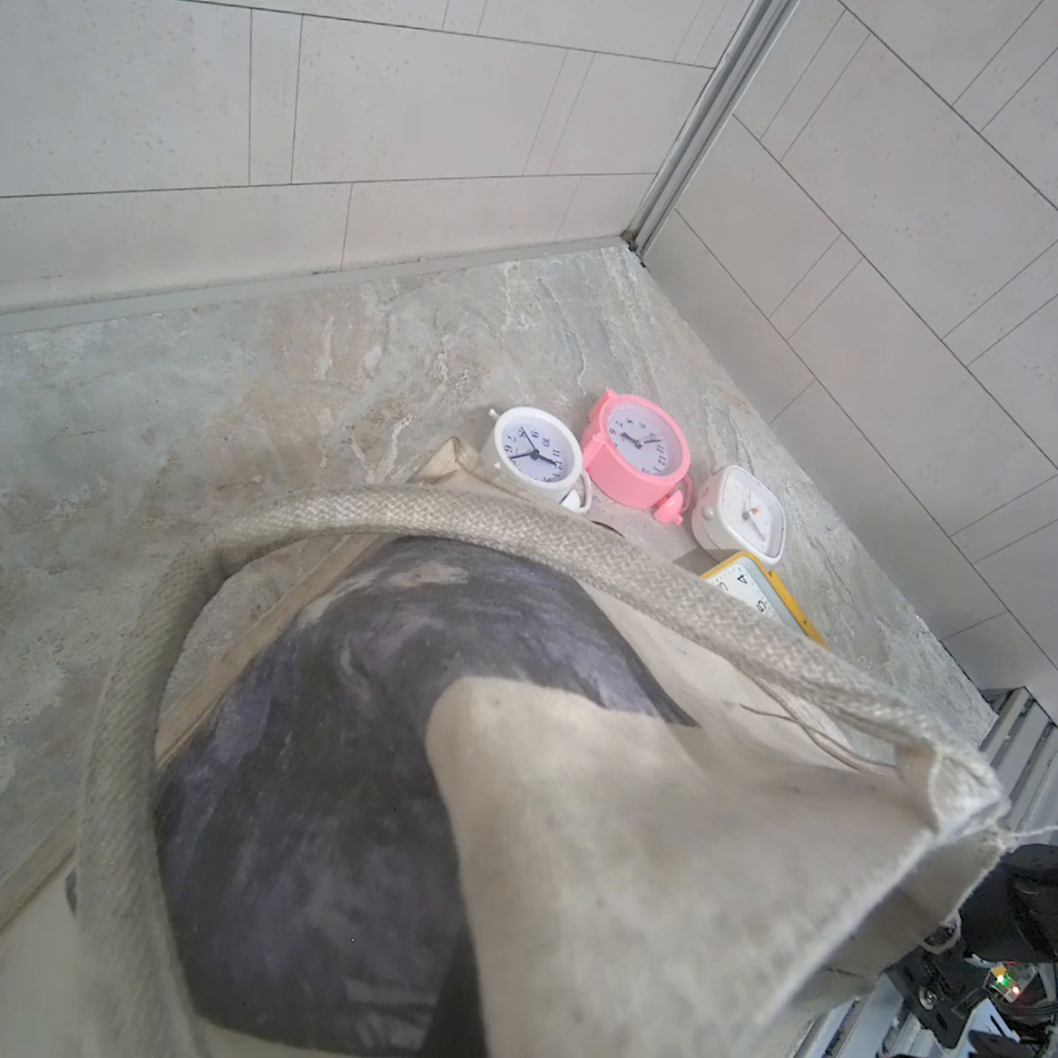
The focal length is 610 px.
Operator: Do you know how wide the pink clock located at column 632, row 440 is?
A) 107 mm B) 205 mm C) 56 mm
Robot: A)
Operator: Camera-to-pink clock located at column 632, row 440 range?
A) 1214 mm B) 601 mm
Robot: B)
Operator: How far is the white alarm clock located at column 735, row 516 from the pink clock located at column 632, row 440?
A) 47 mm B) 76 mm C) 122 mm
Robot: C)
